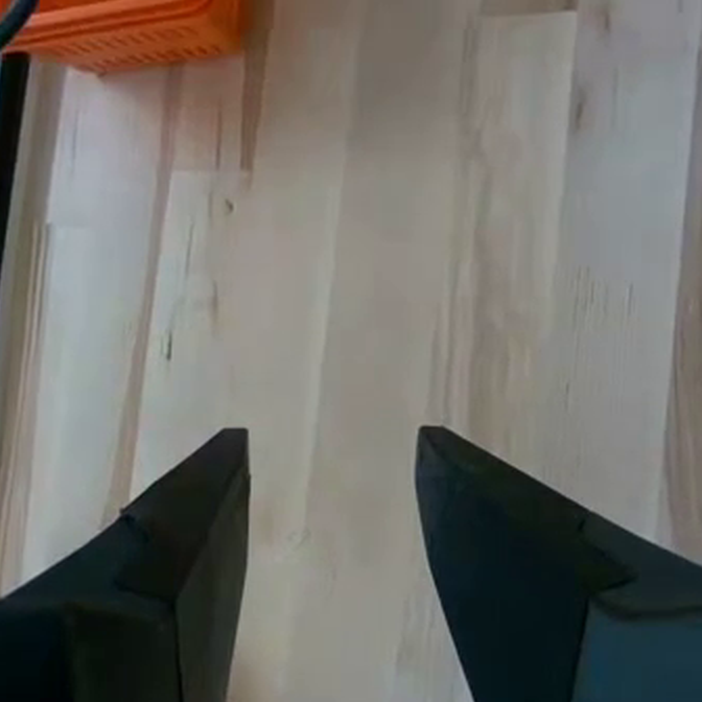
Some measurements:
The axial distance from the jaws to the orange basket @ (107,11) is 22.4 cm.
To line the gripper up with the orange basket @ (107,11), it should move 8.4 cm to the left and 9.1 cm up.
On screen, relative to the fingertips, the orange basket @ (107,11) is higher.
